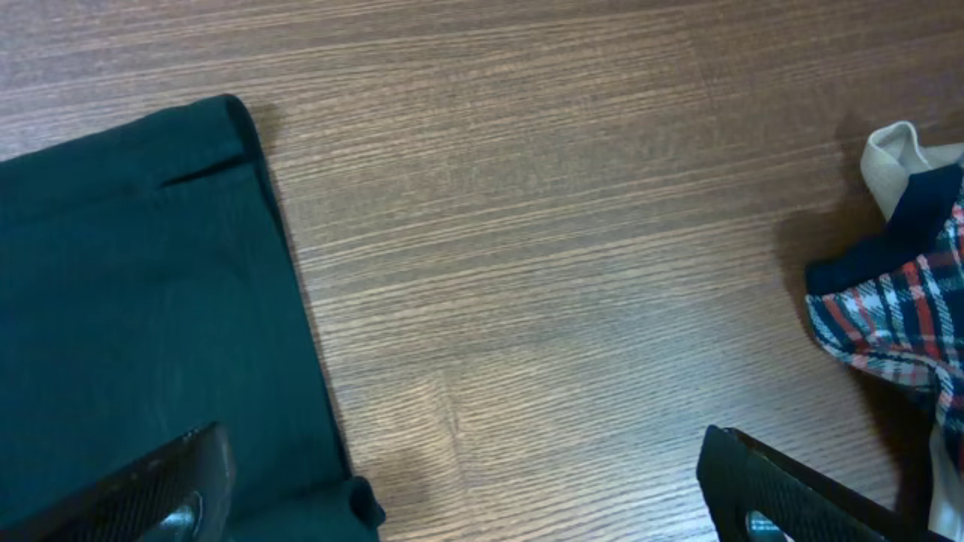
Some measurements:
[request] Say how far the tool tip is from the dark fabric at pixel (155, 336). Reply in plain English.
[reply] It measures 19.6 cm.
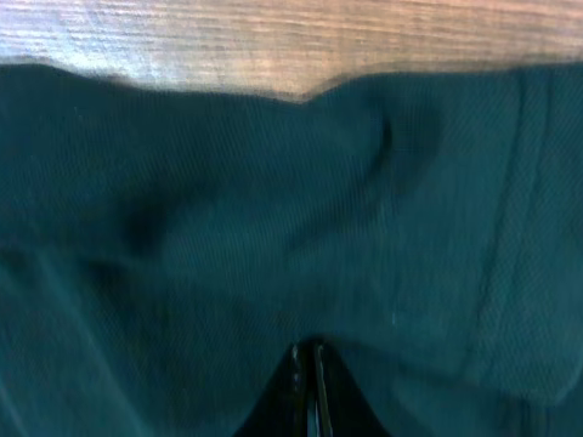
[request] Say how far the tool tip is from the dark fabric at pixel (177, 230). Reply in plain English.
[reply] It measures 4.7 cm.
